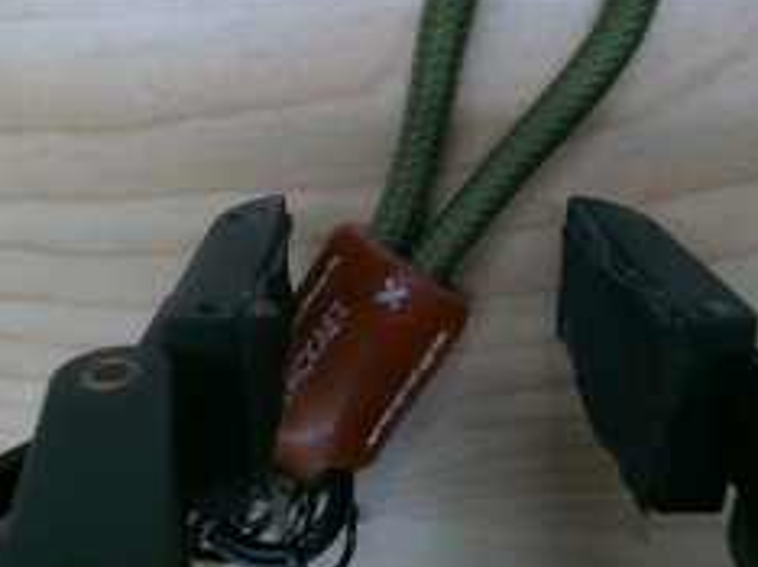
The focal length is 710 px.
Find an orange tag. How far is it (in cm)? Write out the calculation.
Location: (380, 319)
Edges: (279, 461), (409, 267)
Span in pixels = √((409 - 279)² + (461 - 267)²) = 234 px
Physical span ≈ 3.7 cm
Distance from the camera = focal length · physical span / span in pixels = 710 · 3.7 / 234 = 11.2 cm
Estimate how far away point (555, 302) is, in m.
0.11
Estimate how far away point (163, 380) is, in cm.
6.6
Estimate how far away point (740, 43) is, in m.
0.10
